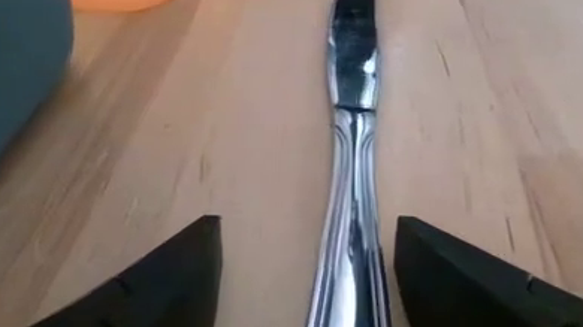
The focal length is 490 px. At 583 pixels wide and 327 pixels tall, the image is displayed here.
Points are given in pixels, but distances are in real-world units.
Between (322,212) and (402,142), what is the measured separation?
3.5 cm

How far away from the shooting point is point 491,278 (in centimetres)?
7.6

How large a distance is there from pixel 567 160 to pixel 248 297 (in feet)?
0.308

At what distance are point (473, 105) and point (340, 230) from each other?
0.221 feet

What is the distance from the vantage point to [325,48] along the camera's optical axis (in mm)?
168

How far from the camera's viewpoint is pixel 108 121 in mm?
134

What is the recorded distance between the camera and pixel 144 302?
2.60 inches

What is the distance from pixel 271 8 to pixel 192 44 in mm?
39

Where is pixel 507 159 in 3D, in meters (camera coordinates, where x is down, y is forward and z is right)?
(-0.001, 0.133, 0.058)

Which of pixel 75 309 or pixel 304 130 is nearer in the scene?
pixel 75 309

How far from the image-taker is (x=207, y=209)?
11.5cm

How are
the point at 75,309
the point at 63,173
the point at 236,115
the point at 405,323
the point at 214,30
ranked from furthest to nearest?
the point at 214,30 → the point at 236,115 → the point at 63,173 → the point at 405,323 → the point at 75,309

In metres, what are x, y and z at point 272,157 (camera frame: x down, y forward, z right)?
(-0.002, 0.129, -0.005)

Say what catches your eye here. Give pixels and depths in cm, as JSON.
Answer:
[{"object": "silver knife", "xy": [352, 205], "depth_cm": 11.5}]

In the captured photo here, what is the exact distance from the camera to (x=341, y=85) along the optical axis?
145mm

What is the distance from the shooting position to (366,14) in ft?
0.567

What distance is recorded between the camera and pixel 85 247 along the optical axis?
104 millimetres
